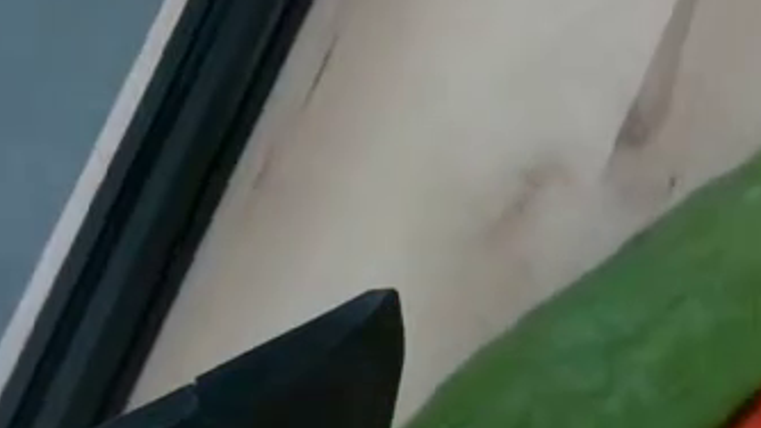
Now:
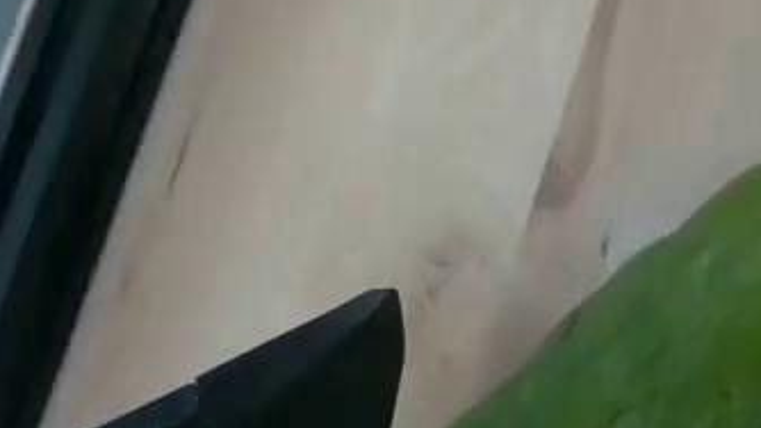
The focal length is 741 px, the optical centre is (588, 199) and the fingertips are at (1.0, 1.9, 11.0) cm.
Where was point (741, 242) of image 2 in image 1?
out of view
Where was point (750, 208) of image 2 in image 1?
out of view
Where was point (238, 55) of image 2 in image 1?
out of view
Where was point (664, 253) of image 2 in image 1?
[726, 181]
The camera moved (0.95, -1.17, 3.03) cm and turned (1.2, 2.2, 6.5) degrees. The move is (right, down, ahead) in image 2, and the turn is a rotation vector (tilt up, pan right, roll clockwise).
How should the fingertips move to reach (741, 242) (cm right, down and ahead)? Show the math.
In image 1: out of view, so can't triangulate
Depth by eye ~ 11.6 cm
Right of the camera = (x - centre x) * depth / focal length = (741 - 588) * 11.6 / 741 = 2.4 cm
Down from the camera = (y - centre y) * depth / focal length = (242 - 199) * 11.6 / 741 = 0.7 cm
Offset = (right, down, depth) - fingertips = (2.4, 0.7, 11.6) - (1.0, 1.9, 11.0) = (1.4, -1.2, 0.6) cm
Between the fingers? maybe
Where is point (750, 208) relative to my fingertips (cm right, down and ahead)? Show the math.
In image 1: out of view, so can't triangulate
Depth by eye ~ 11.8 cm
Right of the camera = (x - centre x) * depth / focal length = (750 - 588) * 11.8 / 741 = 2.6 cm
Down from the camera = (y - centre y) * depth / focal length = (208 - 199) * 11.8 / 741 = 0.1 cm
Offset = (right, down, depth) - fingertips = (2.6, 0.1, 11.8) - (1.0, 1.9, 11.0) = (1.6, -1.8, 0.8) cm
Between the fingers? maybe
